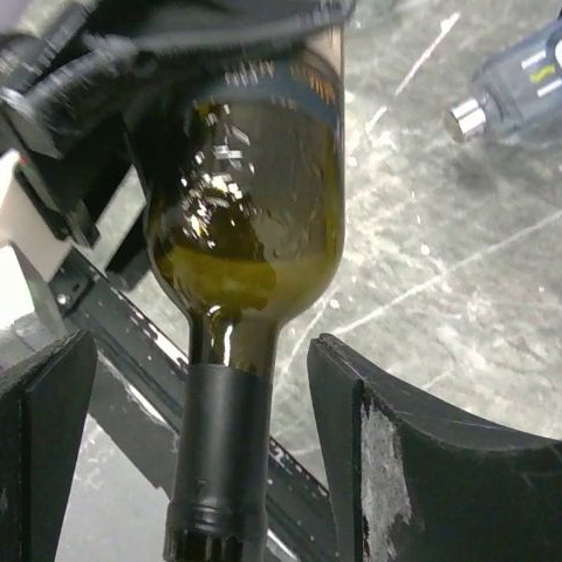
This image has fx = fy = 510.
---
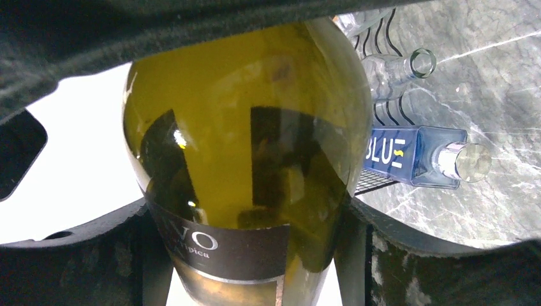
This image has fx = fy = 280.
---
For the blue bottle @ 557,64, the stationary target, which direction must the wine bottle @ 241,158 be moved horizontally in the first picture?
right
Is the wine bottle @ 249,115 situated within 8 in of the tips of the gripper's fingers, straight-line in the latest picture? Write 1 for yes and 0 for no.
1
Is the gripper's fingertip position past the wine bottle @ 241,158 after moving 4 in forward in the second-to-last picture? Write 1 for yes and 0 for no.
1
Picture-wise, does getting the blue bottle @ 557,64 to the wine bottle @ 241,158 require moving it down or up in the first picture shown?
down
